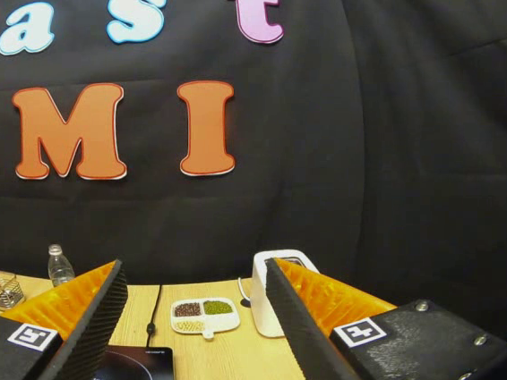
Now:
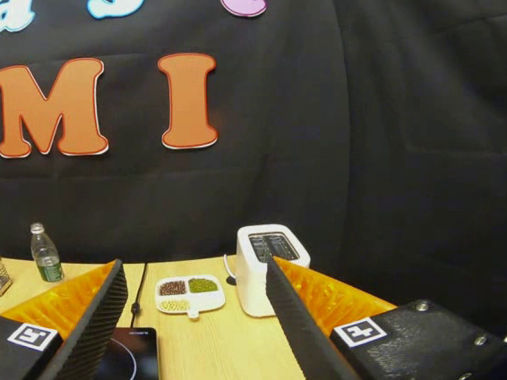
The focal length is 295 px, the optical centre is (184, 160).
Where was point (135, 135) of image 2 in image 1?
[154, 161]
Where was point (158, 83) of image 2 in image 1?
[177, 110]
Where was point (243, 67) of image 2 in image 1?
[260, 94]
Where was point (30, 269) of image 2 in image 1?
[44, 286]
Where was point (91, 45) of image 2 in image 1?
[111, 70]
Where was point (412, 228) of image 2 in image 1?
[423, 251]
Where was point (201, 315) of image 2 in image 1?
[216, 335]
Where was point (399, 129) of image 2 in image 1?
[412, 154]
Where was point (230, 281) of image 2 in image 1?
[245, 303]
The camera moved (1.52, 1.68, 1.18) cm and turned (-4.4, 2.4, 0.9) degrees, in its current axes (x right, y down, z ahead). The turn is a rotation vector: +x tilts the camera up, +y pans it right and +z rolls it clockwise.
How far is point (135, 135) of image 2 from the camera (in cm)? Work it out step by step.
Same point in image 1: (154, 161)
Lens distortion: small
With the camera's turn undone = (154, 161) rotated by (4.4, -2.4, -0.9) degrees = (141, 139)
Disparity in x = 141 - 135 = 6 px, too small to triangulate
Estimated depth ≈ 74.7 cm
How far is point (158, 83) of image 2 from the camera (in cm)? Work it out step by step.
Same point in image 1: (177, 110)
Lens distortion: too large to triangulate
Estimated depth ≈ 73.2 cm
